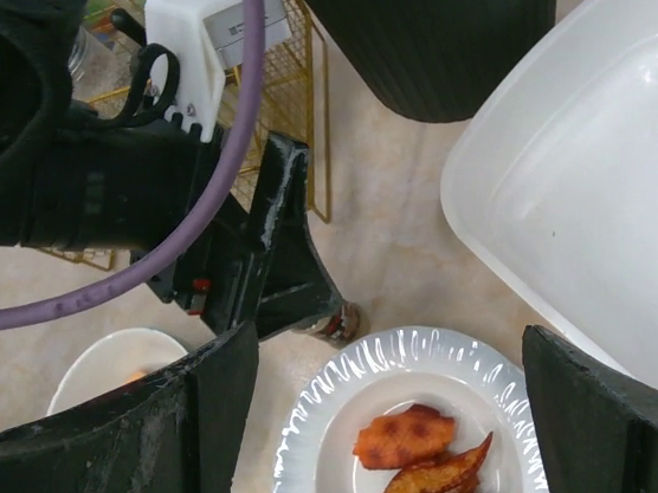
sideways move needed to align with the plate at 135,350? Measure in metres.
Just about 0.221 m left.
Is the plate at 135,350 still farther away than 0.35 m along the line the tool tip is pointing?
no
